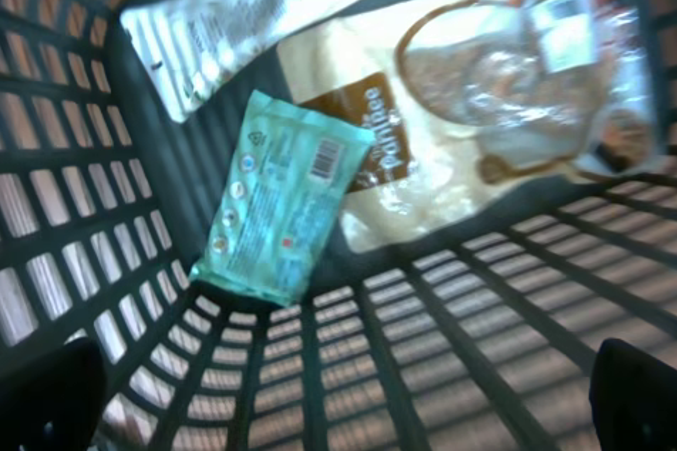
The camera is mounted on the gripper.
1. In the approach direction, what's the distance between the fingertips and the pale green packet at (302, 151)?
22 centimetres
2. Determine the axial distance between the fingertips and the basket at (51, 187).
12 centimetres
3. Could you work out how far sideways the hand has to go to line up with the basket at (51, 187)?
left: 13 centimetres
